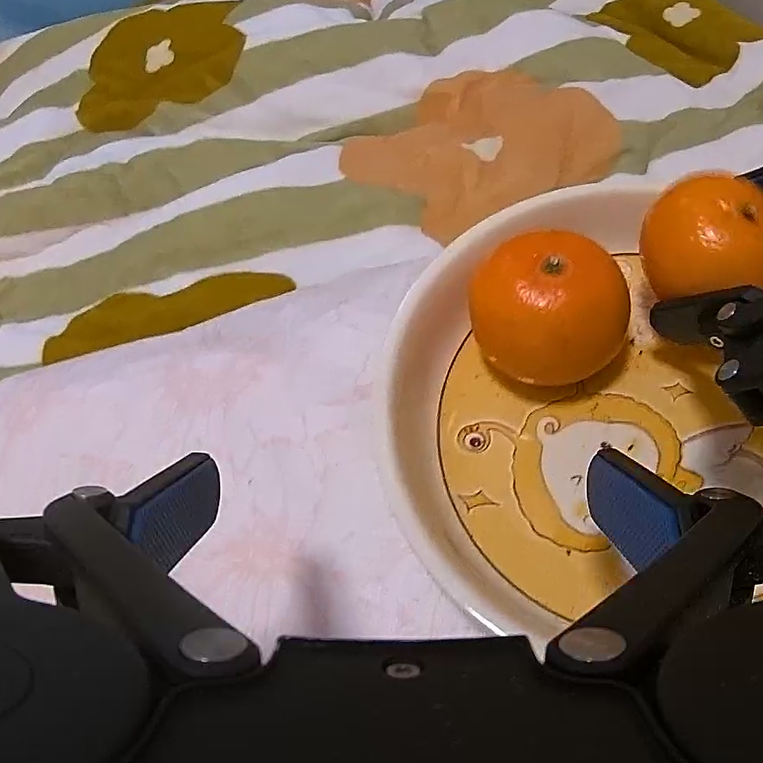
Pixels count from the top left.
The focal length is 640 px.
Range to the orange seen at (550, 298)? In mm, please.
212 millimetres
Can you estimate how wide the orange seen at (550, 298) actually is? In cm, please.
5.8 centimetres
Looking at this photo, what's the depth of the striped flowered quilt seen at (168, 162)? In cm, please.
66.5 centimetres
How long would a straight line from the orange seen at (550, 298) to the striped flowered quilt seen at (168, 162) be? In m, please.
0.573 metres
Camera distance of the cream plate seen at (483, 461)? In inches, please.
8.7 inches
